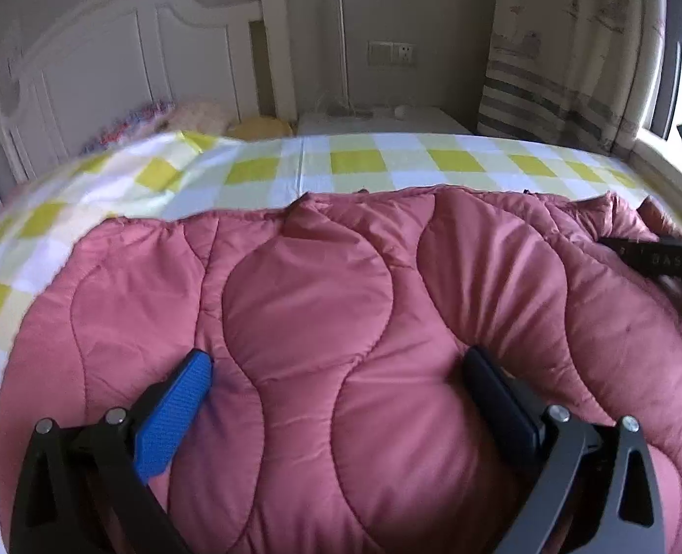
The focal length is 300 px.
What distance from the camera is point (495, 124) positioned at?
79.2 cm

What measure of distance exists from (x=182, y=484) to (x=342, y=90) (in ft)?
3.783

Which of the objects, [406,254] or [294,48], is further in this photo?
[294,48]

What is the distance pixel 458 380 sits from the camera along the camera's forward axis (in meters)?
0.109

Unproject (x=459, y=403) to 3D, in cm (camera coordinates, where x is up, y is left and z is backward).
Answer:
(-4.8, -4.5, -10.0)

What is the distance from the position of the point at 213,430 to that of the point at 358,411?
0.054 meters

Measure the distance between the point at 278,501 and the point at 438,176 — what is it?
33.3cm

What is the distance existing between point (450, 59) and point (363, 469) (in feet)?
4.138

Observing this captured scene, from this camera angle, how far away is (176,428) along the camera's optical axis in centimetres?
8.2

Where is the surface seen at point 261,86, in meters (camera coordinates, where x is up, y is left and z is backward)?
(0.680, 0.284, -0.894)

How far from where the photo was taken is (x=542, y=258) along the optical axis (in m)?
0.136

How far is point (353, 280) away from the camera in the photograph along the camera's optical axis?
0.136 m

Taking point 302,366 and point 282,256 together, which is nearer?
point 302,366

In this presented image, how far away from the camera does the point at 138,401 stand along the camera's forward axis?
0.075 metres

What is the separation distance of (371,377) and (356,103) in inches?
44.06

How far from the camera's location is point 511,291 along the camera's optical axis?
0.128m

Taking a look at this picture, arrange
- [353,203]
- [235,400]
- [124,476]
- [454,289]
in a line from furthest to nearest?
1. [353,203]
2. [454,289]
3. [235,400]
4. [124,476]

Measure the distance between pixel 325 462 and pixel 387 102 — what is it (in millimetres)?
1179

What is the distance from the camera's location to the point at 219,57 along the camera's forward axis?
0.781 m

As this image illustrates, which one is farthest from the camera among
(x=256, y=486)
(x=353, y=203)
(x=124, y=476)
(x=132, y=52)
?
(x=132, y=52)

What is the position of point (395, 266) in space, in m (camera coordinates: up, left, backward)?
(0.005, -0.026, -0.143)

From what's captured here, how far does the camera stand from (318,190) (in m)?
0.297

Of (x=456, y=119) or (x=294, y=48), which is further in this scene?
(x=456, y=119)
